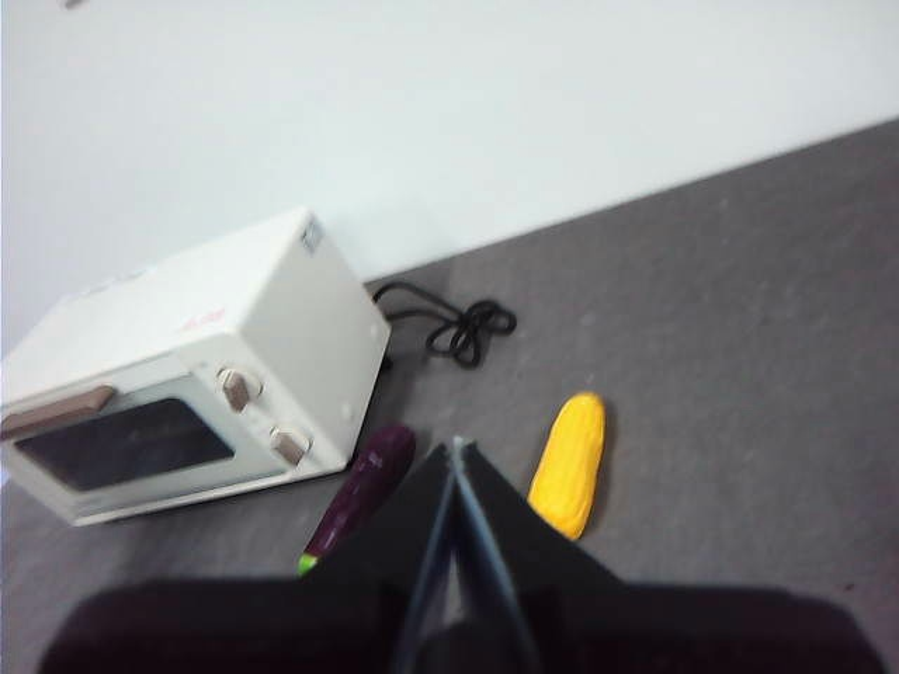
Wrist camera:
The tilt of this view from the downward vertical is 57°.
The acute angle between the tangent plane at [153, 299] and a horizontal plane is 1°.
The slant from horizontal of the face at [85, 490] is 88°.
